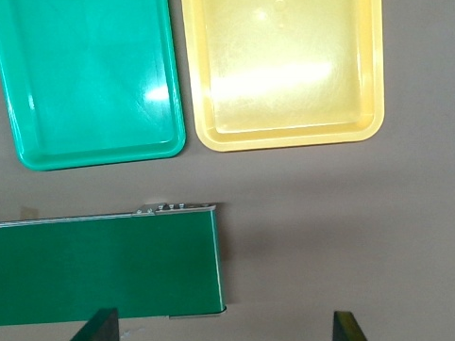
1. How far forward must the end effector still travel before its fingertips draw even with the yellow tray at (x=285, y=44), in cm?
Close to 38 cm.
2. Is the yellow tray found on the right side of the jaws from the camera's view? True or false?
true
